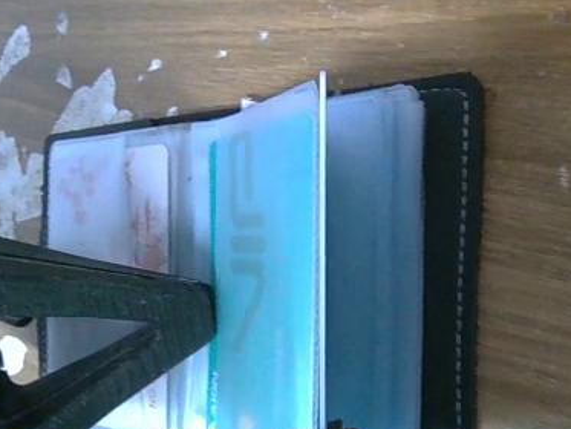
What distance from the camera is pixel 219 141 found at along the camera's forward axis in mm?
163

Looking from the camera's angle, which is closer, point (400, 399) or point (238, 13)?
point (400, 399)

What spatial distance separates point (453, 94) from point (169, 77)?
9.4 cm

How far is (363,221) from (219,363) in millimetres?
56

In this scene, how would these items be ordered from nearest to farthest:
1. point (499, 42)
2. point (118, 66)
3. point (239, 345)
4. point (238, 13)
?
point (499, 42) → point (239, 345) → point (238, 13) → point (118, 66)

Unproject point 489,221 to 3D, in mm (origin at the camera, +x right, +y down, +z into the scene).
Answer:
(44, 2, 128)

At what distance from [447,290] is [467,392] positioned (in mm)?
23

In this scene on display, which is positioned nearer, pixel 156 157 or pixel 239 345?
pixel 239 345

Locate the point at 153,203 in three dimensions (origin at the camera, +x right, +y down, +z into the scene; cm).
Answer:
(-3.8, -0.3, 17.9)

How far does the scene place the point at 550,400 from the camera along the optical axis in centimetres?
11.8

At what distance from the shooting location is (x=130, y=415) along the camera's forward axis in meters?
0.186

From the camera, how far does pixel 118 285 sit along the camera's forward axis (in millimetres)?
147

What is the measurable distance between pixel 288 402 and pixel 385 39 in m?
0.089

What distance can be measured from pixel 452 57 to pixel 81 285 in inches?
3.95

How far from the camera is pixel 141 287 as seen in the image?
0.150m

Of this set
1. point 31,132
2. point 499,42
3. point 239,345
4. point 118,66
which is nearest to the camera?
point 499,42

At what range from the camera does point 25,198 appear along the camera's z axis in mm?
233

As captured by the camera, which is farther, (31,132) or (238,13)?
(31,132)

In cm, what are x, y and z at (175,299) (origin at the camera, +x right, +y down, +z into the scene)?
(-2.8, 2.2, 15.3)

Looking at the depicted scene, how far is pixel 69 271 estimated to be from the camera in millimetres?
147

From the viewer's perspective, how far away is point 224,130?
16.3 centimetres

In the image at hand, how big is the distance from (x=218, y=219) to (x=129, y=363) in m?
0.043

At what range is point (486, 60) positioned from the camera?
13.1cm
